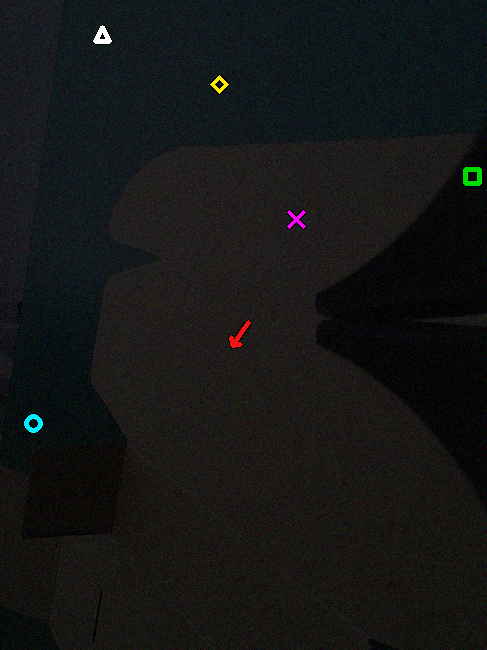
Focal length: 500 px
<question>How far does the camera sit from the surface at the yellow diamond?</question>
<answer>The surface at the yellow diamond sits 42.1 cm from the camera.</answer>
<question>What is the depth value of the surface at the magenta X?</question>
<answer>From the viewpoint of this photo, the surface at the magenta X is 34.7 cm away.</answer>
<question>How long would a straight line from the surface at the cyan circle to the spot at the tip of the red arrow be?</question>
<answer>The vector from the surface at the cyan circle to the spot at the tip of the red arrow has a length of 39.5 cm.</answer>
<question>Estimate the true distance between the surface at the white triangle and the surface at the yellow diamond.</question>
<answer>distance from the surface at the white triangle to the surface at the yellow diamond is roughly 25.3 cm</answer>
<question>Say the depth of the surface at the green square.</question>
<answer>The distance from the camera to the surface at the green square comes out to 6.2 cm.</answer>
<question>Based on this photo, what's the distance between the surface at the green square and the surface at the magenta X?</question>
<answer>The estimated distance from the surface at the magenta X to the surface at the green square is 29.1 cm.</answer>
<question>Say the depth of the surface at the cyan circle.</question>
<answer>The surface at the cyan circle lies at roughly 66.6 cm from the camera.</answer>
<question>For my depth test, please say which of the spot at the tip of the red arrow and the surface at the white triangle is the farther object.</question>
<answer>Comparing the spot at the tip of the red arrow with the surface at the white triangle, the object at greater depth is the surface at the white triangle.</answer>
